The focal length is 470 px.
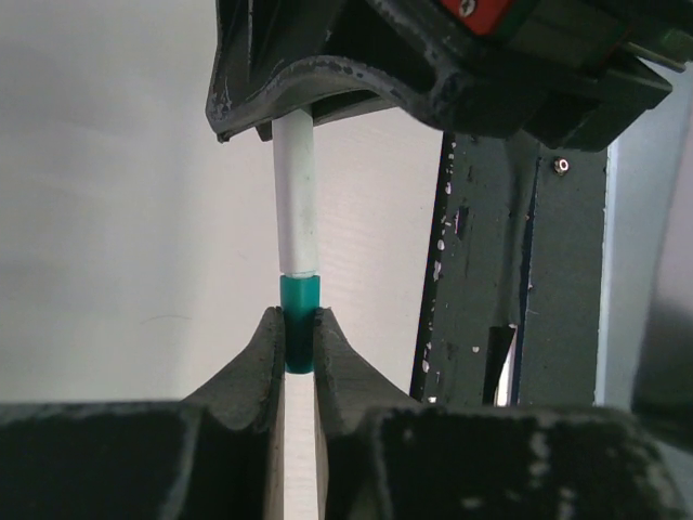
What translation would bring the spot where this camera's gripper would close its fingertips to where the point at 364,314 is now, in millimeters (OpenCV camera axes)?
(23, 10, 93)

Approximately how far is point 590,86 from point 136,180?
0.18 m

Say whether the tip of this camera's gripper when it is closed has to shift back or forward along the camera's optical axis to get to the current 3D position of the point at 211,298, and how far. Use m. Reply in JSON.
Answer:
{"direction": "forward", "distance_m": 0.062}

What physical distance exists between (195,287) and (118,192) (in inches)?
2.14

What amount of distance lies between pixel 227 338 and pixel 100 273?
63mm

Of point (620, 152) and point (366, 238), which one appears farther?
point (620, 152)

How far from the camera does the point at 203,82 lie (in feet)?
0.72

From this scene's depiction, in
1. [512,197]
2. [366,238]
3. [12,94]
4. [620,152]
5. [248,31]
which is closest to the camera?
[248,31]

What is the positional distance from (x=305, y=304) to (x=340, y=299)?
97mm

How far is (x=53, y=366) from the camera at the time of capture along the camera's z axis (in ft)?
0.59

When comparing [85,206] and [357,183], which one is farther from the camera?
[357,183]

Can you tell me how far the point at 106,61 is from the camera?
0.20m

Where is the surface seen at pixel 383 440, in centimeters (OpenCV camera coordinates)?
(0.3, 1.3, 3.3)

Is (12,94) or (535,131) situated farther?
(12,94)

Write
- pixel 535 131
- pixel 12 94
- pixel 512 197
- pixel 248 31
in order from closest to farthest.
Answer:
pixel 535 131 → pixel 248 31 → pixel 12 94 → pixel 512 197

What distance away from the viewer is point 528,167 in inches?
11.52

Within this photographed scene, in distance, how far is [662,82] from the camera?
89mm

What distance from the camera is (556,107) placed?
0.299ft

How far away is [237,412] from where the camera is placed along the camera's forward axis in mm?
71

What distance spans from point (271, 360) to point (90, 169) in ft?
0.49

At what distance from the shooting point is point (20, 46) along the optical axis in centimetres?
18.9

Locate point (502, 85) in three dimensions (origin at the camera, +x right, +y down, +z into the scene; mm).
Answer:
(22, -24, 67)

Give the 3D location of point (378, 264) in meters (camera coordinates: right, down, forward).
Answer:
(0.016, 0.003, 0.248)

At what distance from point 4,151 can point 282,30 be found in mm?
145

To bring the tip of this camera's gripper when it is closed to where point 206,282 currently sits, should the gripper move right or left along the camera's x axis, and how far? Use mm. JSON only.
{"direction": "left", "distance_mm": 50}

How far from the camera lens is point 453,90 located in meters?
0.06

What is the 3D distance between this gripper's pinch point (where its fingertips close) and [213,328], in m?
0.08
